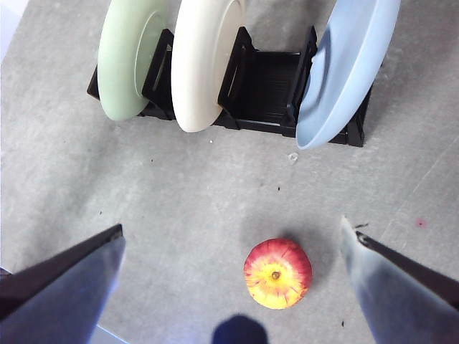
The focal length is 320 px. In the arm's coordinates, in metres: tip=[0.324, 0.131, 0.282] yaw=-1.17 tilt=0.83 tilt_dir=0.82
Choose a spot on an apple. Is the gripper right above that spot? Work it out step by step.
Apple: at (277, 269)
Spot straight below the gripper: (327, 274)
Gap right in the picture ≈ -0.040 m
Gap up in the picture ≈ 0.002 m
Picture right, in the arm's axes = (cos(yaw), sin(yaw)) = (cos(-1.17), sin(-1.17)) = (0.390, -0.921)
Picture up, in the arm's axes = (-sin(yaw), cos(yaw)) = (0.921, 0.390)
Move = gap right × picture right + gap up × picture up = -0.040 × (0.390, -0.921) + 0.002 × (0.921, 0.390) = (-0.014, 0.038) m
Target = tip + move = (0.324, 0.131) + (-0.014, 0.038) = (0.310, 0.169) m
Length of the move = √((-0.014)² + 0.038²) = 0.040 m
Lined up (within 0.02 m)? 0.040 ≥ 0.02, so no
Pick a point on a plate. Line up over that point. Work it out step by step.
Plate: at (134, 24)
Spot straight below the gripper: (327, 274)
Gap right in the picture ≈ -0.167 m
Gap up in the picture ≈ 0.264 m
Picture right, in the arm's axes = (cos(yaw), sin(yaw)) = (cos(-1.17), sin(-1.17)) = (0.390, -0.921)
Picture up, in the arm's axes = (-sin(yaw), cos(yaw)) = (0.921, 0.390)
Move = gap right × picture right + gap up × picture up = -0.167 × (0.390, -0.921) + 0.264 × (0.921, 0.390) = (0.178, 0.257) m
Target = tip + move = (0.324, 0.131) + (0.178, 0.257) = (0.502, 0.388) m
Length of the move = √(0.178² + 0.257²) = 0.313 m
Lined up already (within 0.02 m)? 0.313 ≥ 0.02, so no
